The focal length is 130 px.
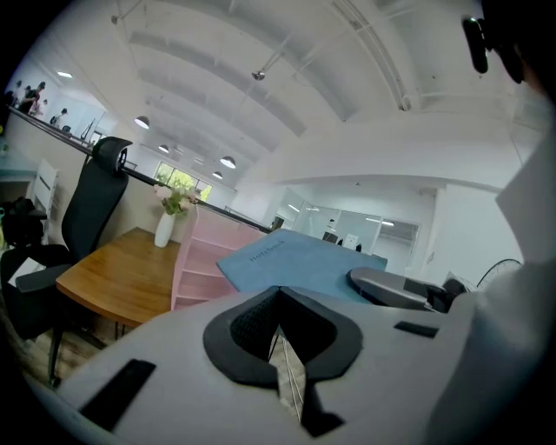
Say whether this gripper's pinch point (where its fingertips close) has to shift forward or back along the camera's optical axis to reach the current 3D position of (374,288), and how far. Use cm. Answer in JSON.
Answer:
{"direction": "back", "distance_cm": 2.0}

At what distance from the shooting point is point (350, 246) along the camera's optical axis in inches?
123.41

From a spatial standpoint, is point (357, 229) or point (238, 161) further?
point (238, 161)

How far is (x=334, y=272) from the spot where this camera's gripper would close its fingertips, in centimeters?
5.8

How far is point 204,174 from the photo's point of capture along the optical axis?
17.057 feet

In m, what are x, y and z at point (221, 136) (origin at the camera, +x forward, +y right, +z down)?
(3.928, -2.036, -3.010)

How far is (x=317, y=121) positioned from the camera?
253.0 cm

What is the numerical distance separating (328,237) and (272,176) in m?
2.489

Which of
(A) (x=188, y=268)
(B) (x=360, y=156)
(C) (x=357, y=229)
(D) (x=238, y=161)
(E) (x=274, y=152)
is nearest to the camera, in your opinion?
(A) (x=188, y=268)

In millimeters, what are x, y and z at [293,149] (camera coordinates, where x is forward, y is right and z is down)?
(3154, 376, -1884)

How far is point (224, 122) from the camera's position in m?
3.277

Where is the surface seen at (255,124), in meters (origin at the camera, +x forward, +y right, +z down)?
(3.213, -0.656, -2.787)

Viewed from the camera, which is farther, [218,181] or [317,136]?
[218,181]

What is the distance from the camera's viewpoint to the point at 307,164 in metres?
2.511

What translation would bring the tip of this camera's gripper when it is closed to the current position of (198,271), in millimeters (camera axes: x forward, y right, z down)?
(165, -201, 66)

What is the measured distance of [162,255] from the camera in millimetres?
471

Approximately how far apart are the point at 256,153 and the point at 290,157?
6.439 feet

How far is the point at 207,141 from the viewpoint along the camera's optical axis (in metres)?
4.223

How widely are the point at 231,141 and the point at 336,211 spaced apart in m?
4.301

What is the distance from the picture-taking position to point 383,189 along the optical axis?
271.4 cm

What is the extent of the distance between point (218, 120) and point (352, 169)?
408.5 cm

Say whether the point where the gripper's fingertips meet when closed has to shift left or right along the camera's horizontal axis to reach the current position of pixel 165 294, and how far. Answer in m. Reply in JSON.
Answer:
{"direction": "left", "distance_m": 0.358}

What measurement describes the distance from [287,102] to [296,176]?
5.627ft

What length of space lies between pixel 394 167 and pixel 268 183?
3.089 metres

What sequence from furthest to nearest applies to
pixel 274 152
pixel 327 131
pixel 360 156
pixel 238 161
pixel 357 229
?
pixel 238 161 → pixel 274 152 → pixel 357 229 → pixel 327 131 → pixel 360 156

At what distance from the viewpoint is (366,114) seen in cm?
165.7

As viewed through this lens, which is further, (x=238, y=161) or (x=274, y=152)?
(x=238, y=161)
